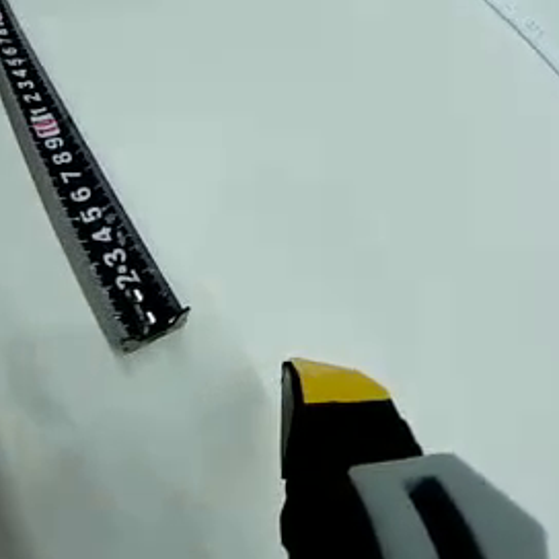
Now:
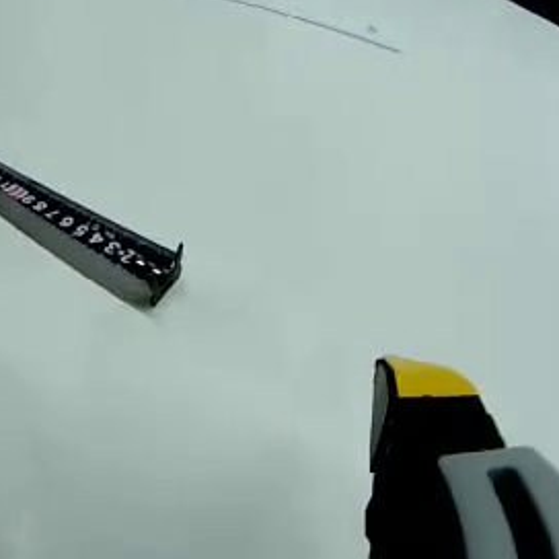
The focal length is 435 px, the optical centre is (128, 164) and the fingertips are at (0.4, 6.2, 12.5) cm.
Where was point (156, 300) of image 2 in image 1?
[137, 350]
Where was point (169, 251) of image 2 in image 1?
[175, 303]
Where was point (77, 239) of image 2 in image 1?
[79, 227]
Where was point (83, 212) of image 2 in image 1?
[105, 190]
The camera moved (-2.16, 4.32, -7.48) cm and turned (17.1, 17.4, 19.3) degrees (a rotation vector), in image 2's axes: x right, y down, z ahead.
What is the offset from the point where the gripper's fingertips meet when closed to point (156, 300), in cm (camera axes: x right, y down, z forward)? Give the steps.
In image 1: (137, 350)
Lens distortion: large, but it has little effect on this depth
With the camera's turn undone = (137, 350) rotated by (-17.1, -17.4, -19.3) degrees = (93, 543)
Disparity in y = 543 − 300 = 243 px
Pixels from centre = 543 − 164 = 379 px
Depth = (focal length × move down − pixels from centre × move ahead) / disparity = (435 × 4.32 − 379 × (-7.48)) / 243 = (1879.2 − (-2834.92)) / 243 = 4714.12 / 243 = 19.4 cm
Right of the camera ≈ 1.3 cm
Down from the camera ≈ 6.3 cm
Offset = (right, down, depth) − fingertips = (1.3, 6.3, 19.4) − (0.4, 6.2, 12.5) = (0.9, 0.1, 6.9) cm
Would the fingertips close on that exact spot? no
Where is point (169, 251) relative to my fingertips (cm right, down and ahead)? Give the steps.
In image 1: (175, 303)
Lens distortion: small
With the camera's turn undone = (175, 303) rotated by (-17.1, -17.4, -19.3) degrees = (115, 459)
Disparity in y = 459 − 251 = 208 px
Pixels from centre = 459 − 164 = 295 px
Depth = (focal length × move down − pixels from centre × move ahead) / disparity = (435 × 4.32 − 295 × (-7.48)) / 208 = (1879.2 − (-2206.6)) / 208 = 4085.8 / 208 = 19.6 cm
Right of the camera = (x − centre x) × depth / focal length = (169 − 128) × 19.6 / 435 = 1.8 cm
Down from the camera = (y − centre y) × depth / focal length = (251 − 164) × 19.6 / 435 = 3.9 cm
Offset = (right, down, depth) − fingertips = (1.8, 3.9, 19.6) − (0.4, 6.2, 12.5) = (1.4, -2.3, 7.1) cm
Would the fingertips close on that exact spot? no
